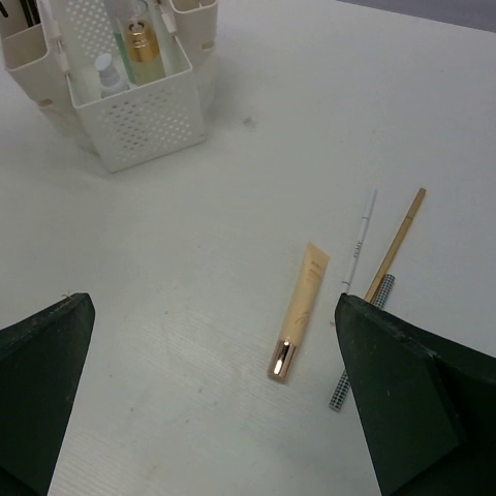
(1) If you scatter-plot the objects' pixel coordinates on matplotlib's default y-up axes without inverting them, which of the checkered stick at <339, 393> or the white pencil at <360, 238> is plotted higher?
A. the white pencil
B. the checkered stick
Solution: B
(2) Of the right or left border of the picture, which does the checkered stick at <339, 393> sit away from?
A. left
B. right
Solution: A
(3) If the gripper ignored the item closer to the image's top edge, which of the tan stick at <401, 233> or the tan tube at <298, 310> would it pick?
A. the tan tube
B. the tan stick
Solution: A
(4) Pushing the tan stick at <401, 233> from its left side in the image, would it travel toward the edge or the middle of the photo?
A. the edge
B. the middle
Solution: A
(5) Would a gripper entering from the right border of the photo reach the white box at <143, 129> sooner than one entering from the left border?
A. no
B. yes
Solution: A
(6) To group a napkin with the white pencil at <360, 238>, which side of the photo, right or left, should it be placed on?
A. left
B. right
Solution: B
